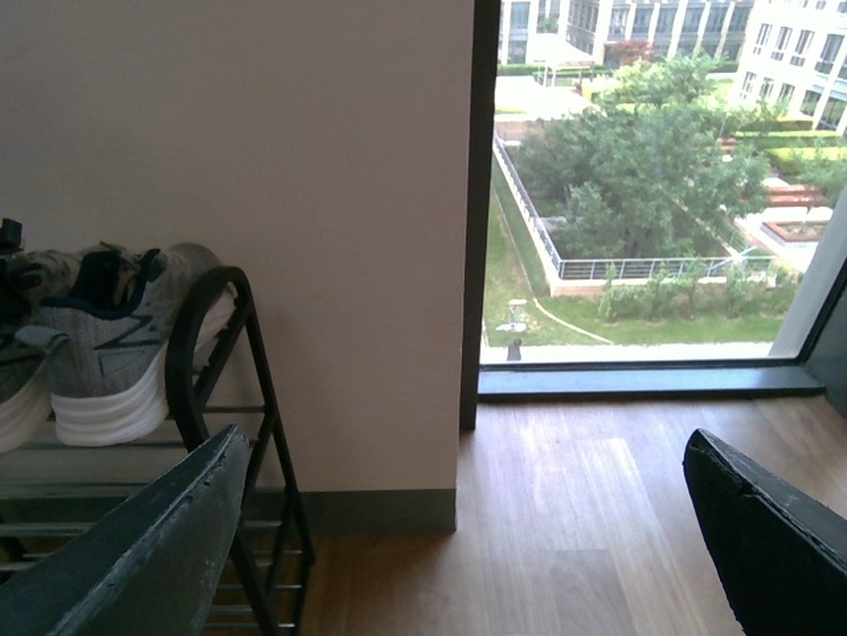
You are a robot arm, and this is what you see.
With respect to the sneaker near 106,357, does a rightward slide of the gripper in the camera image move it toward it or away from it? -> Away from it
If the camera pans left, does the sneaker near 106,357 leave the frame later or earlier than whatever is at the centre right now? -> Later
